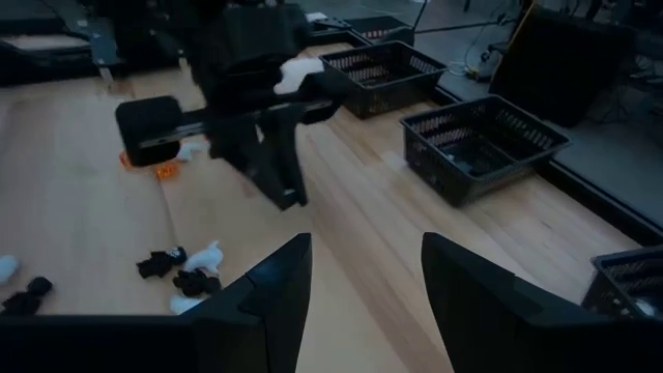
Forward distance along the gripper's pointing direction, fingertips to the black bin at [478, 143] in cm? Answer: 32.7 centimeters
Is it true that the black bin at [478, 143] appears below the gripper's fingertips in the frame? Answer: No
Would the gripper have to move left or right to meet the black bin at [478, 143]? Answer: Right
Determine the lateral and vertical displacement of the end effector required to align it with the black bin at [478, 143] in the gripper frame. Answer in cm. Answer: Right: 17.1 centimeters, down: 4.3 centimeters
